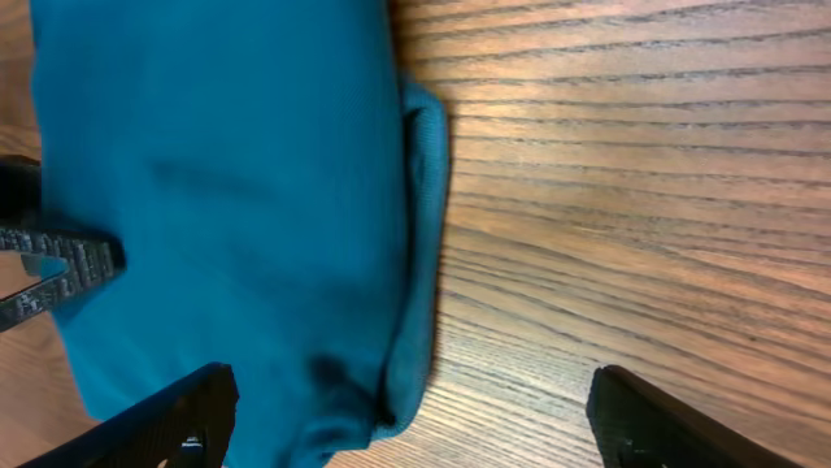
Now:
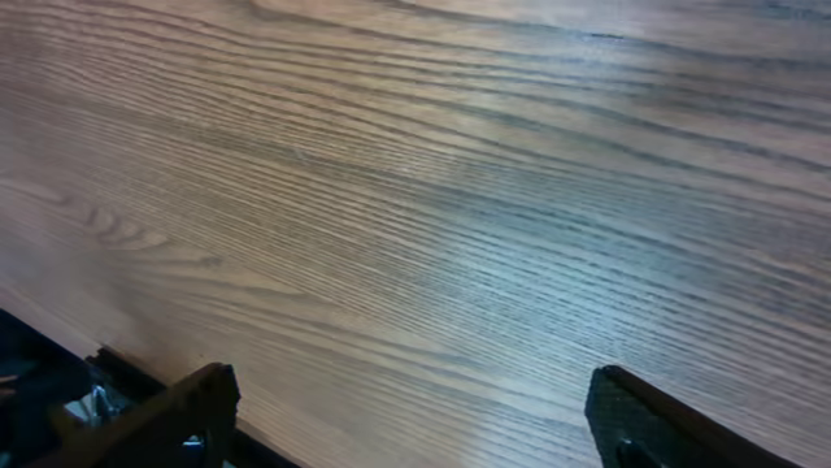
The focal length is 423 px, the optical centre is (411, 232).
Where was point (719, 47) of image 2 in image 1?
[606, 262]
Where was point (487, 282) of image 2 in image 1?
[440, 431]
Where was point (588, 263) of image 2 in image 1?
[525, 418]
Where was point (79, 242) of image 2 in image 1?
[22, 367]
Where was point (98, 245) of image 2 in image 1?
[44, 371]
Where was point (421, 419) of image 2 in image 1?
out of view
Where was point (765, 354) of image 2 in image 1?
out of view
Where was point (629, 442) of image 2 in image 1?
on the gripper
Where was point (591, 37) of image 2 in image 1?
[516, 244]
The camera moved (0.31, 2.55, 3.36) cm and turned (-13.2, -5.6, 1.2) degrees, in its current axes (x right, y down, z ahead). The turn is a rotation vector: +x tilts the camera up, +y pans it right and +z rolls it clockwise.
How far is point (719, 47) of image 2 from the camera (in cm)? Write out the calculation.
Match in image 1: (606, 262)
Lens distortion: small
Without the rotation = (606, 262) rotated by (13.2, 5.6, -1.2) degrees = (661, 158)
Shift in y = 158 - 47 = 111 px
Pixels from centre = 158 - 232 = -74 px
Depth = (focal length * move down - pixels from centre * move ahead) / shift = (423 * 2.55 - (-74) * 3.36) / 111 = (1078.65 - (-248.64)) / 111 = 1327.29 / 111 = 12.0 cm
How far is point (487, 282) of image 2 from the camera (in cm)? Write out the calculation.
Match in image 1: (440, 431)
Lens distortion: small
Without the rotation = (440, 431) rotated by (13.2, 5.6, -1.2) degrees = (481, 322)
Shift in y = 322 - 282 = 40 px
Pixels from centre = 322 - 232 = 90 px
Depth = (focal length * move down - pixels from centre * move ahead) / shift = (423 * 2.55 - 90 * 3.36) / 40 = (1078.65 - 302.4) / 40 = 776.25 / 40 = 19.4 cm
